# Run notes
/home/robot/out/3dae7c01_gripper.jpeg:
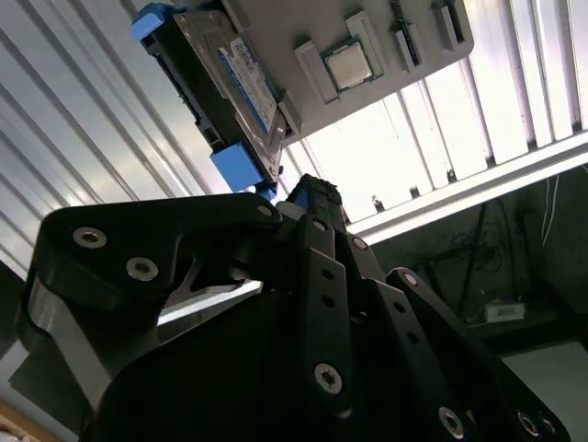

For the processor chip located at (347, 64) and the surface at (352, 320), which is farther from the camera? The processor chip located at (347, 64), I'd say.
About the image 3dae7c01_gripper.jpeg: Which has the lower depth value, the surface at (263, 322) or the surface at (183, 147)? The surface at (263, 322) is closer.
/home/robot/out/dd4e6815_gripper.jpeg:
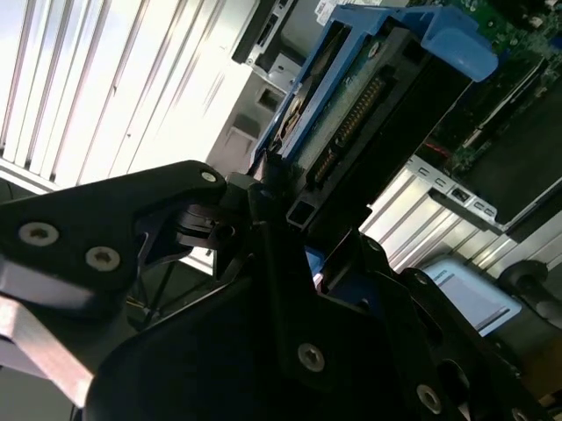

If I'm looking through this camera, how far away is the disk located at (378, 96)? Estimated at 10.5 cm.
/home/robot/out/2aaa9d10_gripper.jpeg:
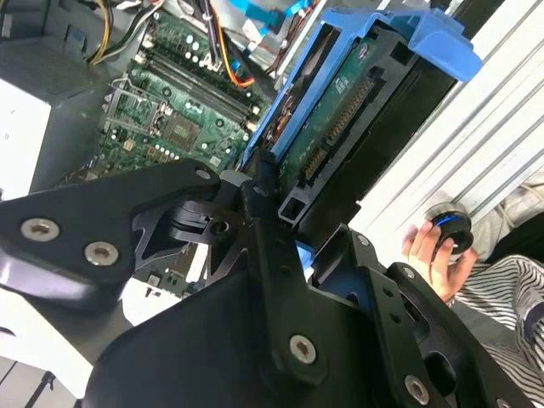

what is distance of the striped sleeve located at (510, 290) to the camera Looks like 80.0 cm.
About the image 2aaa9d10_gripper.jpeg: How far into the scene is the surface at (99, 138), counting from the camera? Roughly 45.4 cm from the viewpoint.
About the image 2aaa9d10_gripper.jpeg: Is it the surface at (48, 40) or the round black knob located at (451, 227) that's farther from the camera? The round black knob located at (451, 227) is further away.
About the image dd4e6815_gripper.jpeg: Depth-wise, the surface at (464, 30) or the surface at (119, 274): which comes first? the surface at (119, 274)
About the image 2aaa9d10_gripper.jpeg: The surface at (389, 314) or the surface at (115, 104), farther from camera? My answer is the surface at (115, 104).
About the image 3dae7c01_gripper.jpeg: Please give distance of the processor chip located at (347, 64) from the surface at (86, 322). My estimate is 29.8 cm.
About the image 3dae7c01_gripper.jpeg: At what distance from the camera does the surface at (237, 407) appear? Depth: 6.0 cm.
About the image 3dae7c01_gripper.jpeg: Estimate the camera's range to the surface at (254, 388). About 6.4 cm.
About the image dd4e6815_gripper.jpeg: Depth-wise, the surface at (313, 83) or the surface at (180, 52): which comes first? The surface at (313, 83) is closer.
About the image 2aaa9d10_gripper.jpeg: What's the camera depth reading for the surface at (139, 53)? The surface at (139, 53) sits about 39.0 cm away.
